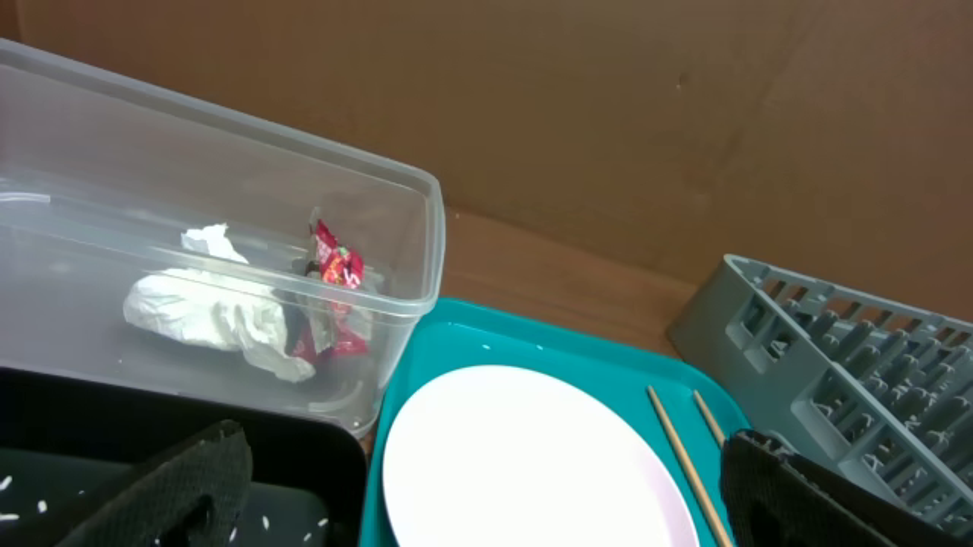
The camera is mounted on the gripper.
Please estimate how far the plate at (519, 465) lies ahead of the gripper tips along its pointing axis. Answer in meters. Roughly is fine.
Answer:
0.15 meters.
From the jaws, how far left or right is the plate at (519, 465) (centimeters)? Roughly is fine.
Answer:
2 centimeters to the right.
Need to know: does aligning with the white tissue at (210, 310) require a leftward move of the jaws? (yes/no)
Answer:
Yes.
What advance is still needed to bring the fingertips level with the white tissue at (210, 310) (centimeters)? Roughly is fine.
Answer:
17 centimeters.
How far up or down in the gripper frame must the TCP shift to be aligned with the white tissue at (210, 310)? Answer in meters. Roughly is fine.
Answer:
0.07 meters down.
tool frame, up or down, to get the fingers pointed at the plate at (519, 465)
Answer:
Down.
